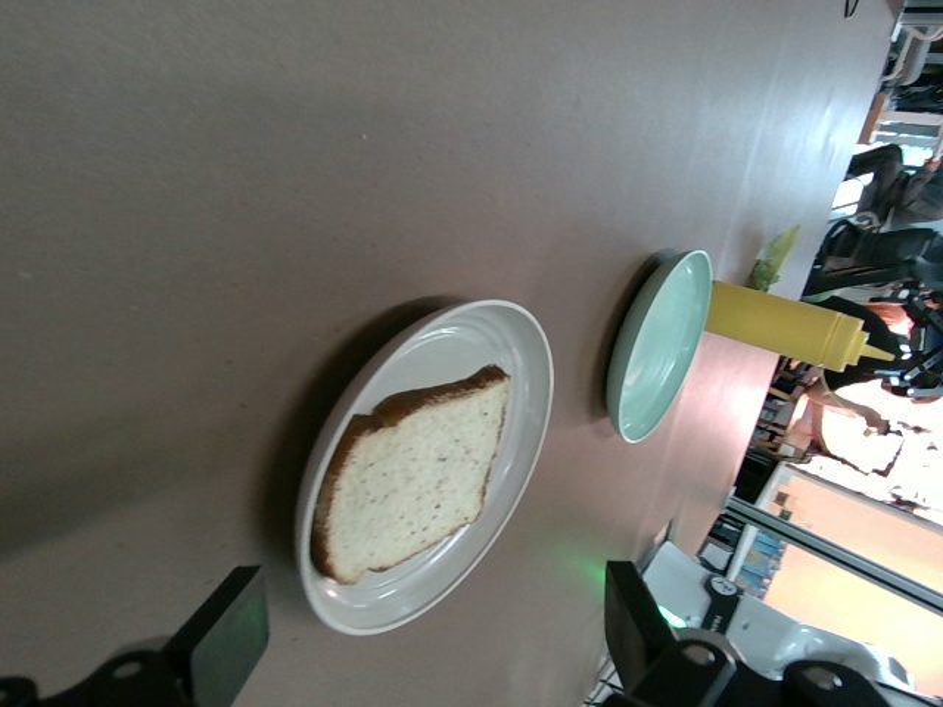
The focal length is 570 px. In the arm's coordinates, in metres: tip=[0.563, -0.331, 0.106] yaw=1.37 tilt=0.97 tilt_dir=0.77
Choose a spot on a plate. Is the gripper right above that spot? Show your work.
Plate: at (466, 338)
Spot straight below the gripper: (227, 421)
Gap right in the picture ≈ 0.138 m
Gap up in the picture ≈ -0.024 m (measured in the arm's xy plane; from this camera angle, the point appears above the landing spot)
Picture right, in the arm's axes = (cos(yaw), sin(yaw)) = (cos(1.37), sin(1.37)) = (0.199, 0.980)
Picture up, in the arm's axes = (-sin(yaw), cos(yaw)) = (-0.980, 0.199)
Move = gap right × picture right + gap up × picture up = 0.138 × (0.199, 0.980) + (-0.024) × (-0.980, 0.199) = (0.051, 0.130) m
Goal = tip + move = (0.563, -0.331) + (0.051, 0.130) = (0.614, -0.201) m
Length of the move = √(0.051² + 0.130²) = 0.140 m
Lined up (within 0.02 m)? 0.140 ≥ 0.02, so no
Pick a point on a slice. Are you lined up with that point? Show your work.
Slice: at (404, 482)
Spot straight below the gripper: (227, 421)
Gap right in the picture ≈ 0.071 m
Gap up in the picture ≈ -0.076 m
Picture right, in the arm's axes = (cos(yaw), sin(yaw)) = (cos(1.37), sin(1.37)) = (0.199, 0.980)
Picture up, in the arm's axes = (-sin(yaw), cos(yaw)) = (-0.980, 0.199)
Move = gap right × picture right + gap up × picture up = 0.071 × (0.199, 0.980) + (-0.076) × (-0.980, 0.199) = (0.089, 0.054) m
Goal = tip + move = (0.563, -0.331) + (0.089, 0.054) = (0.652, -0.277) m
Length of the move = √(0.089² + 0.054²) = 0.104 m
Lined up (within 0.02 m)? 0.104 ≥ 0.02, so no
